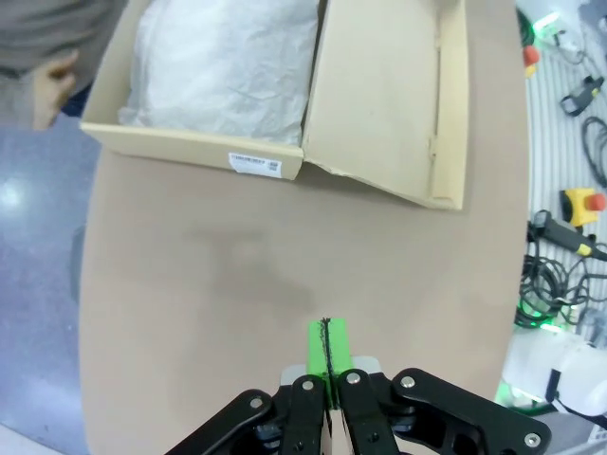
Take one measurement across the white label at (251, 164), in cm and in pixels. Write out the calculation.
True span ≈ 5.3 cm
Edges: (229, 161), (280, 170)
Span in the image = √((280 - 229)² + (170 - 161)²) = 52 px
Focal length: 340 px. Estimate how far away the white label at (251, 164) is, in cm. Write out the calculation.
Distance from the camera = focal length · true span / span in the image = 340 · 5.3 / 52 = 34.7 cm
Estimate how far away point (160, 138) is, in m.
0.275
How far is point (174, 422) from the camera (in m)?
0.380
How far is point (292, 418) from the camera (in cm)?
8.6
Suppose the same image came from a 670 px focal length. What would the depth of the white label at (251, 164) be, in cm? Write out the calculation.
Distance from the camera = focal length · true span / span in the image = 670 · 5.3 / 52 = 68.3 cm
